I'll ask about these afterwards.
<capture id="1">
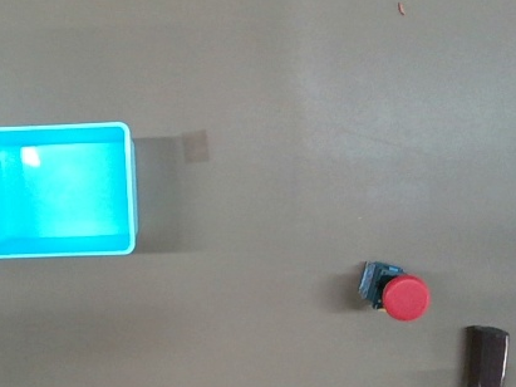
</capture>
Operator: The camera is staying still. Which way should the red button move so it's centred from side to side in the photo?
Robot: left
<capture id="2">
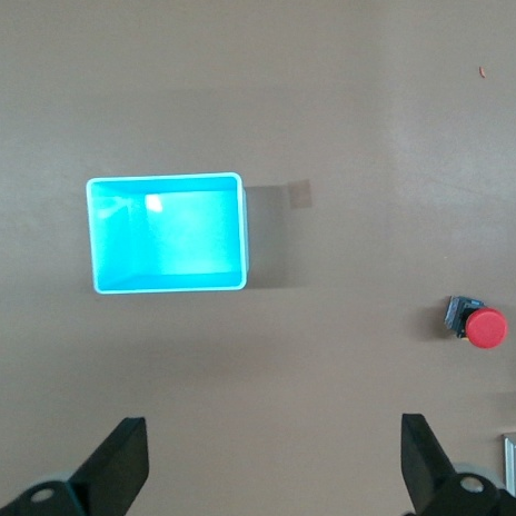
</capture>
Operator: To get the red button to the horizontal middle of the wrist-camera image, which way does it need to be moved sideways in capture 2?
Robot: left
